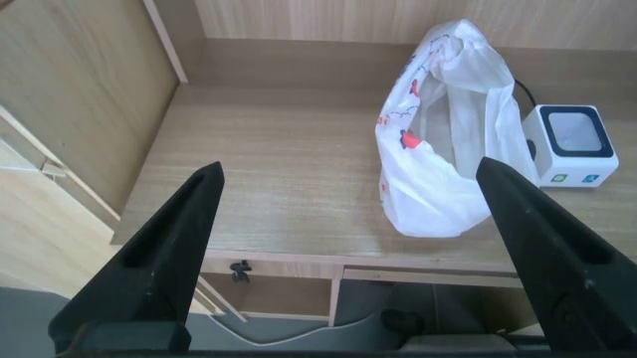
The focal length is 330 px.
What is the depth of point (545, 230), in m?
0.088
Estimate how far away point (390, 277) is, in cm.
53.9
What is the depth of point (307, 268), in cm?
51.5
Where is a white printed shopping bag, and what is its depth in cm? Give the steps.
Position in the image: (449, 149)
Edges: (421, 41), (470, 228)
Span in pixels = √((470 - 421)² + (228 - 41)²) = 193 px
Physical span ≈ 28.1 cm
Distance from the camera = focal length · physical span / span in pixels = 330 · 28.1 / 193 = 48.0 cm
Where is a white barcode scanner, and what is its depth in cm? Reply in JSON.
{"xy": [576, 144], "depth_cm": 46.9}
